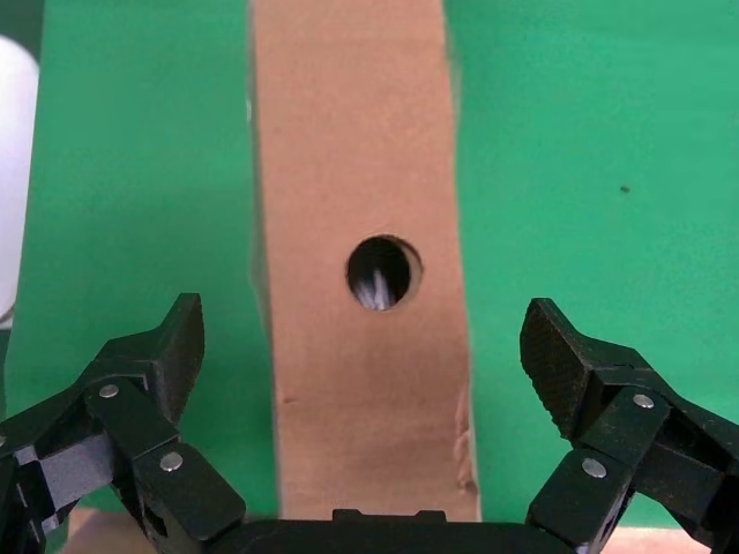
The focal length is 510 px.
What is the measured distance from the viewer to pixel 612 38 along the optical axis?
404mm

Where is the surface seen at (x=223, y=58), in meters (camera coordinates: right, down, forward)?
(-0.114, -0.170, 0.384)

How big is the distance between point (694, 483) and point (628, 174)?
1.151ft

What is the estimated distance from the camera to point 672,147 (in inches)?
15.86

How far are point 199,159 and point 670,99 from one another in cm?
36.6

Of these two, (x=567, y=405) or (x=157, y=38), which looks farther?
(x=157, y=38)

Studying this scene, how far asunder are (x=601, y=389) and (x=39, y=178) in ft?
1.328

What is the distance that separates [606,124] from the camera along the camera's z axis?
15.78 inches

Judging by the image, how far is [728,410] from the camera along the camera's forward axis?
0.393 metres

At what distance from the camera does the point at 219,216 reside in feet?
1.234

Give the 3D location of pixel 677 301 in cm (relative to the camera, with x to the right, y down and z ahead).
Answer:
(23.2, 1.9, 39.6)

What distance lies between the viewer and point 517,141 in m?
0.396

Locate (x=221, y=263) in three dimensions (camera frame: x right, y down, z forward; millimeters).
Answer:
(-113, -10, 374)

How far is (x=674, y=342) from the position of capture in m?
0.394

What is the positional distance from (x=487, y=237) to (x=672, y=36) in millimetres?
215

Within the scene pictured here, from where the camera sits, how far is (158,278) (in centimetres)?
37.0

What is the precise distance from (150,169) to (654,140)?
1.271 feet

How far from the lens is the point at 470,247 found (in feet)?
1.275

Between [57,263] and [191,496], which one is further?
[57,263]

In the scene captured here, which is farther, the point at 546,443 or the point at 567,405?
the point at 546,443

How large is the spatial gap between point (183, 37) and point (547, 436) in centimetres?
41.4

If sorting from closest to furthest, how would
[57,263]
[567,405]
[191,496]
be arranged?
[191,496] → [567,405] → [57,263]

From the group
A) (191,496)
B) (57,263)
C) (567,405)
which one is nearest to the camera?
(191,496)
